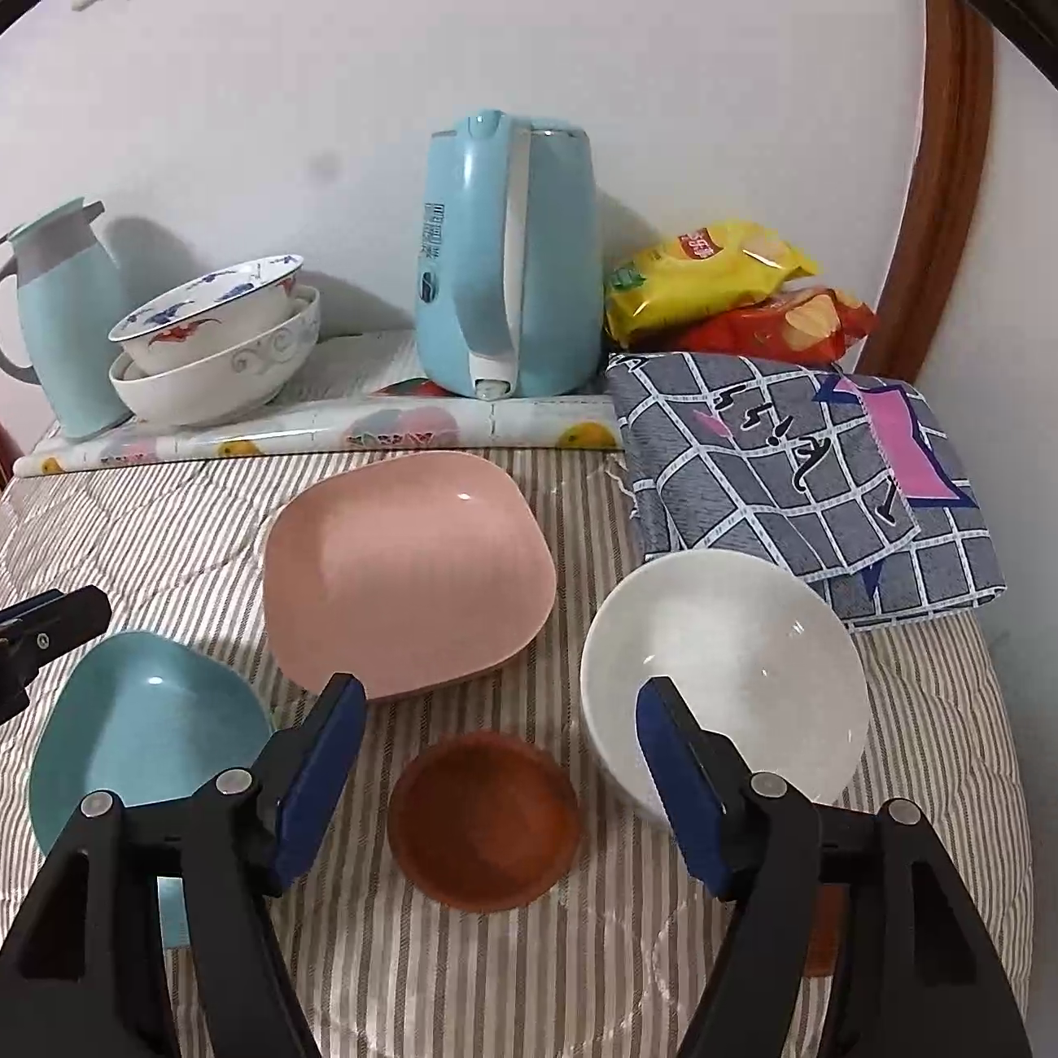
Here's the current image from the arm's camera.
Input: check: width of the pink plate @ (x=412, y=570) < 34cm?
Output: Yes
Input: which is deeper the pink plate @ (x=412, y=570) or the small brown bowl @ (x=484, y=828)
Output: The pink plate
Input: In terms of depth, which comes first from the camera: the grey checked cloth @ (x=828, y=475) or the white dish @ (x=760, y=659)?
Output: The white dish
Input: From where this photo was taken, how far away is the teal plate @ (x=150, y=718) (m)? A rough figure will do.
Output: 0.21m
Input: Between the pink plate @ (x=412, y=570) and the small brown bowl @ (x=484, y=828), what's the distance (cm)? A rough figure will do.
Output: 14cm
